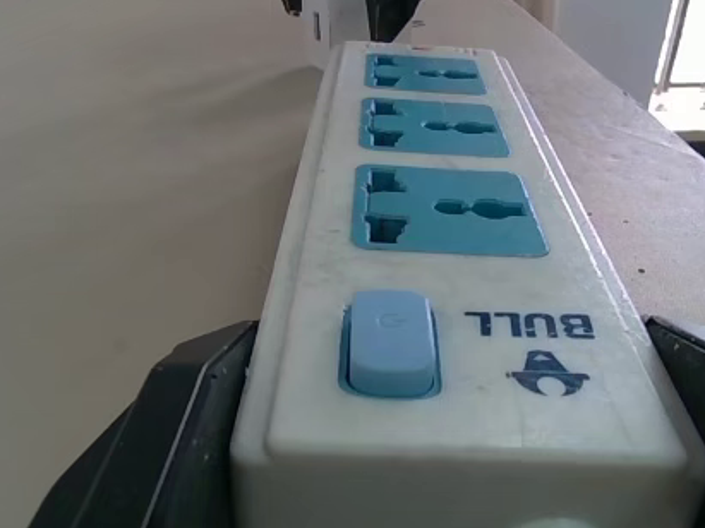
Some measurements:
Would you say pixel (662, 376) or pixel (518, 156) is farther from the camera? Answer: pixel (518, 156)
how far is it pixel (518, 156) to pixel (585, 83)
Use centimetres. Answer: 17.0
Depth reading at pixel (369, 276) (centimetres)? Answer: 10.6
What's the additional depth of pixel (609, 163) compared with pixel (676, 242) (centimetres)? Answer: 4.4
how far between pixel (676, 242) and pixel (78, 126)
Use centimetres. Answer: 20.8
Looking at this photo, what's the depth of pixel (78, 126) (centimetres)? Answer: 25.5
